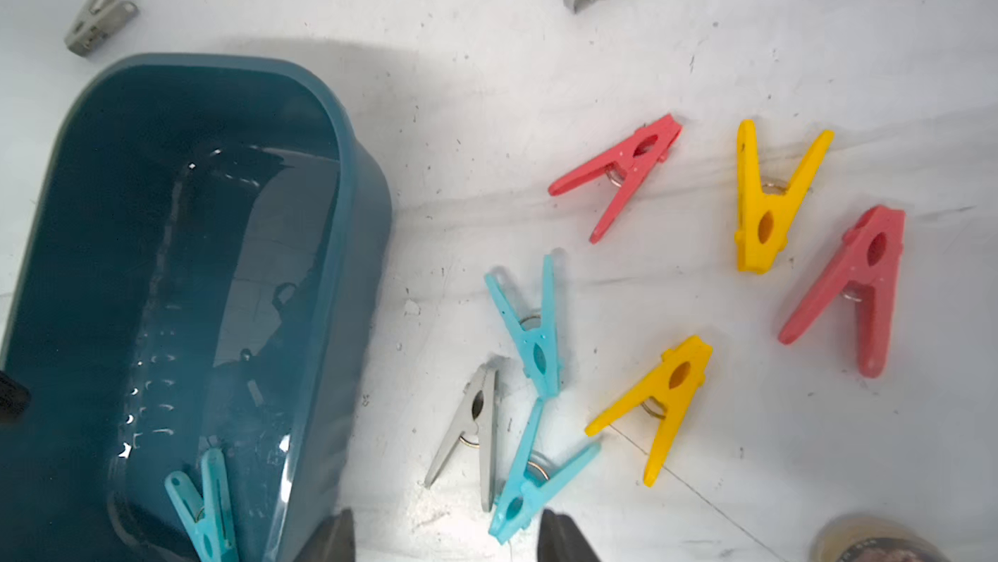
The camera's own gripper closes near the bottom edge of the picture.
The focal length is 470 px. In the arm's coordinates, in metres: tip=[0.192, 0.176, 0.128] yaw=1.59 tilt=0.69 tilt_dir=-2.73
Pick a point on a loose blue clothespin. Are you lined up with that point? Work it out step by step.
Loose blue clothespin: at (526, 493)
Spot straight below the gripper: (530, 447)
Error right in the image ≈ -0.002 m
Error up in the image ≈ -0.017 m
Image right, in the arm's axes = (cos(yaw), sin(yaw)) = (cos(1.59), sin(1.59)) = (-0.019, 1.000)
Image up, in the arm's axes = (-sin(yaw), cos(yaw)) = (-1.000, -0.019)
Move = error right × image right + error up × image up = -0.002 × (-0.019, 1.000) + (-0.017) × (-1.000, -0.019) = (0.017, -0.002) m
Target = tip + move = (0.192, 0.176) + (0.017, -0.002) = (0.209, 0.174) m
Distance to move = √(0.017² + (-0.002)²) = 0.017 m
Lined up (within 0.02 m)? 0.017 < 0.02, so yes
